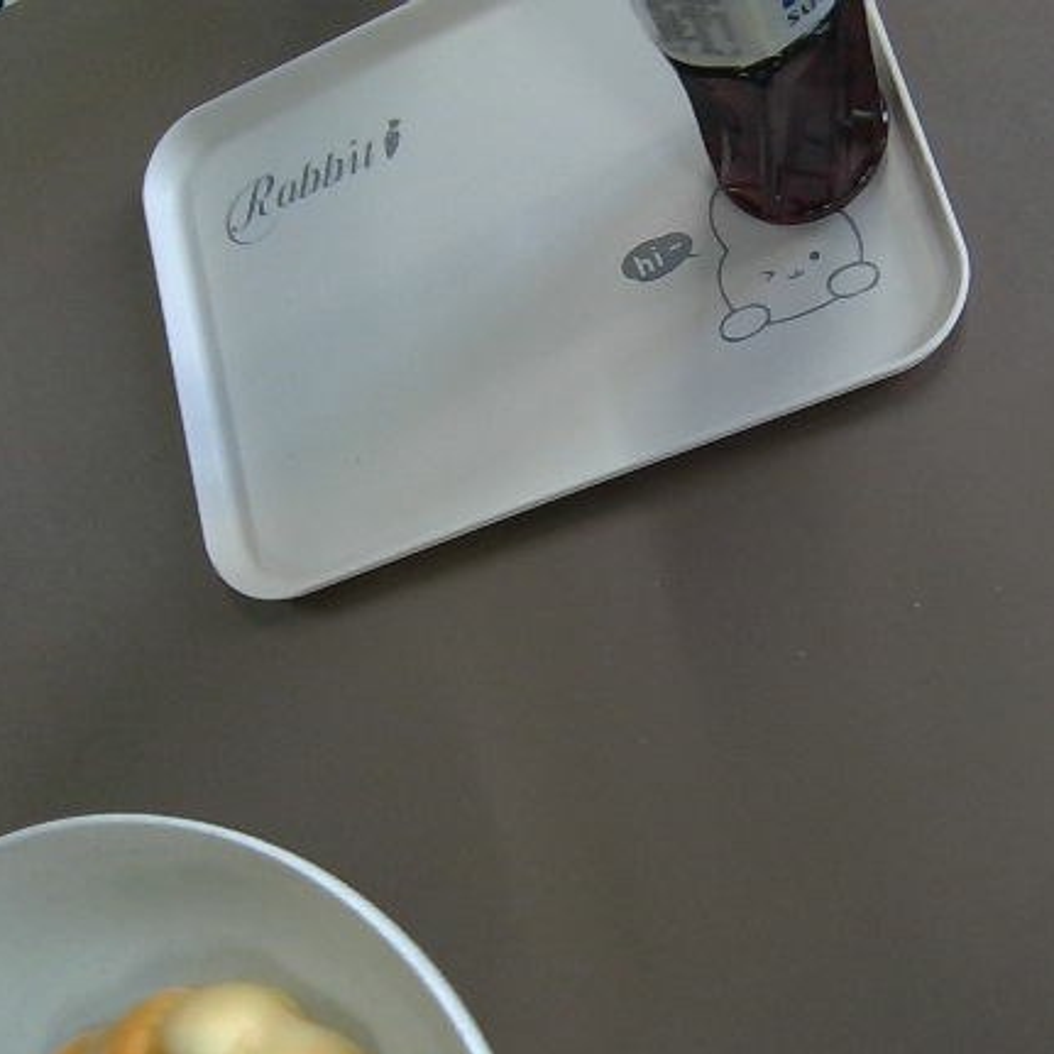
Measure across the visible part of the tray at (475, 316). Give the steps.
True size ≈ 30.9 cm
Edge pixels: (171, 367), (907, 93)
Size in pixels = √((907 − 171)² + (367 − 93)²) = 785 px
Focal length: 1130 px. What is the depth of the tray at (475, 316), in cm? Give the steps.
Distance = focal length × true size ÷ size in pixels = 1130 × 30.9 ÷ 785 = 44.5 cm
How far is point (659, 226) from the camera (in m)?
0.42
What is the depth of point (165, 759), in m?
0.45
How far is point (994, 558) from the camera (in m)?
0.38
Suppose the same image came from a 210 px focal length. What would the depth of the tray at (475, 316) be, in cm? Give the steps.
Distance = focal length × true size ÷ size in pixels = 210 × 30.9 ÷ 785 = 8.3 cm
